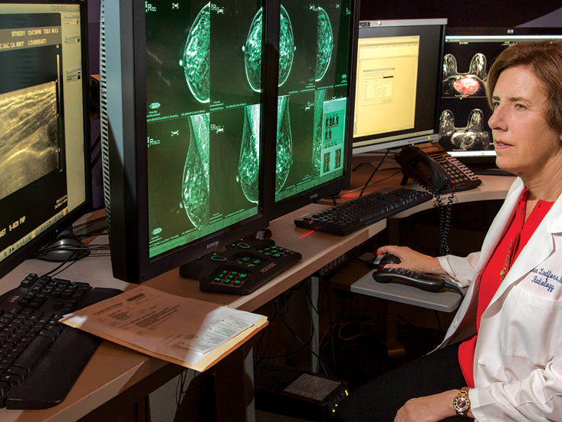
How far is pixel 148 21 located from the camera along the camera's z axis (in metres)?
1.02

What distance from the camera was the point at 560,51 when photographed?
50.5 inches

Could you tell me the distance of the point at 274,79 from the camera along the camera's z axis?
4.64 feet

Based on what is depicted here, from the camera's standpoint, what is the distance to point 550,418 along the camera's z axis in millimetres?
1113

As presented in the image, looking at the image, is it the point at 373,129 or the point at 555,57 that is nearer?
the point at 555,57

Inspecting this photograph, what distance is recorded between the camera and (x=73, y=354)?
0.98 metres

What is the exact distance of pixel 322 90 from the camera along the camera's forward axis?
168 cm

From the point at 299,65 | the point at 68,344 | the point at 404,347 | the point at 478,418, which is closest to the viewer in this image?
the point at 68,344

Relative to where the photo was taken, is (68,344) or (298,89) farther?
(298,89)

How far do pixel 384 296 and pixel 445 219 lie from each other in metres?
1.26

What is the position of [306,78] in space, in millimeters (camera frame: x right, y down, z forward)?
(69, -356, 1586)

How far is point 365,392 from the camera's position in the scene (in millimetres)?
1452

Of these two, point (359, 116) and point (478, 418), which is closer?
point (478, 418)

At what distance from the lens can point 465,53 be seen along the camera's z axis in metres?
2.39

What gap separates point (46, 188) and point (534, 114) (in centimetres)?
104

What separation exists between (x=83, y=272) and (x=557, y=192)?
1116 millimetres

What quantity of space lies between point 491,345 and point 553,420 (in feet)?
0.68

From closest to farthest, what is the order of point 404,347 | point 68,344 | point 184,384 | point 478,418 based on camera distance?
point 68,344, point 478,418, point 184,384, point 404,347

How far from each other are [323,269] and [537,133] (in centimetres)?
80

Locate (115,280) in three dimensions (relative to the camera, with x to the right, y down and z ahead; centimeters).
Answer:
(-36, 15, 131)

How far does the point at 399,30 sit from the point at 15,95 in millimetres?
1526

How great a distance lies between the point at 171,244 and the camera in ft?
3.83

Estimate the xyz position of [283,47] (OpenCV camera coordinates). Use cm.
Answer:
(1, -40, 146)
